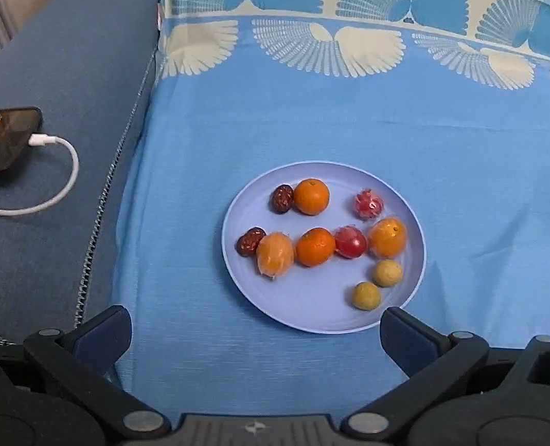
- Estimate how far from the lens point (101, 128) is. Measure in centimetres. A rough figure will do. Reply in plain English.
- The depth of point (101, 128) is 36 cm.
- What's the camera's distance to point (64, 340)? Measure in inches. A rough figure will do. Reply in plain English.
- Along the camera's viewing axis, point (64, 340) is 4 in out.
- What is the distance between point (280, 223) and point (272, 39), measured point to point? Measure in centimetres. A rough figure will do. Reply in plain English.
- Taking depth into account, point (280, 223) and point (272, 39) are 38 cm apart.
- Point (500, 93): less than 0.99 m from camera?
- Yes
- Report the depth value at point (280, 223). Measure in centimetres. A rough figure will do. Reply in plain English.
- From where the picture was taken, point (280, 223) is about 40 cm away.
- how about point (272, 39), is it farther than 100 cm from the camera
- No
